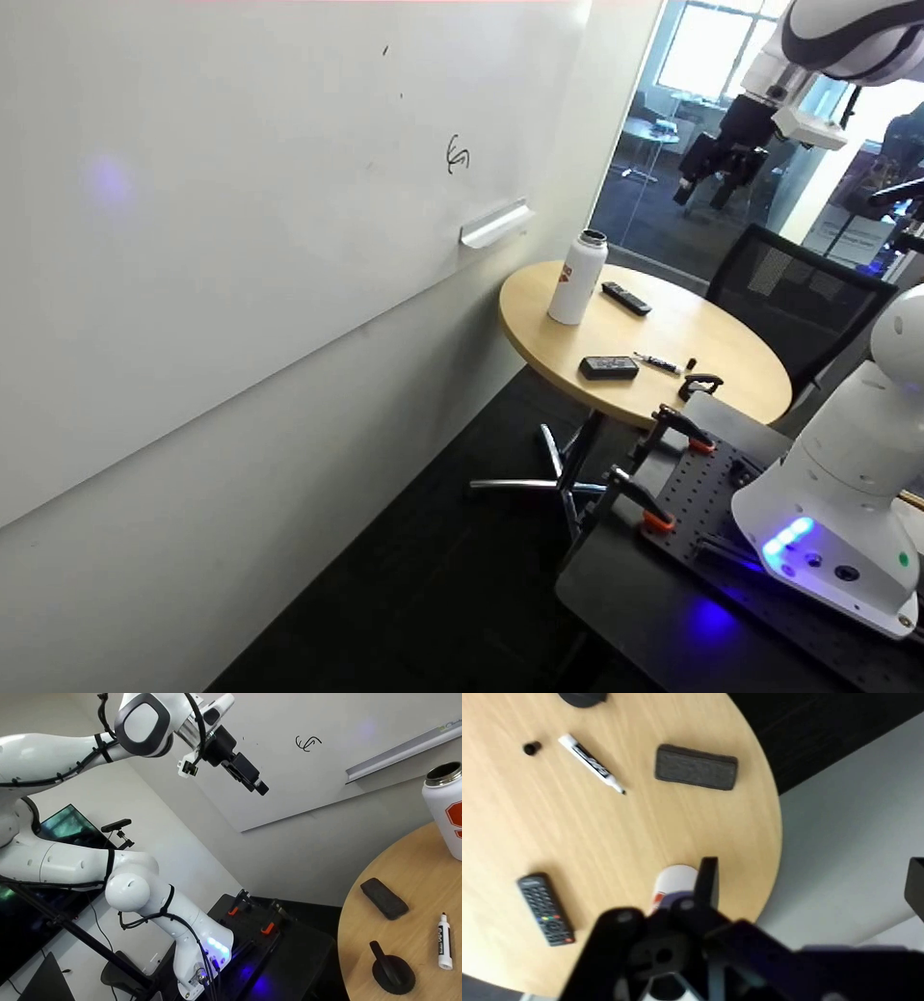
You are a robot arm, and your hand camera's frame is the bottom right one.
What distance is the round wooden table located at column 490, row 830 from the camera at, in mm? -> 585 millimetres from the camera.
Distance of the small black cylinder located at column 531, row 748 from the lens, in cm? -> Maybe 50.7 centimetres.
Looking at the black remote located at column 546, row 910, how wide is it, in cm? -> Probably around 5.1 centimetres.
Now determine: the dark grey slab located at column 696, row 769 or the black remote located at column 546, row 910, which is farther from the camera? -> The black remote sits farther back.
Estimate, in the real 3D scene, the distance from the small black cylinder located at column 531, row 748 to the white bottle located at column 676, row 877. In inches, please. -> Around 11.6 inches.
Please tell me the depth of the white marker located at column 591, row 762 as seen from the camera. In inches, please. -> Approximately 20.9 inches.
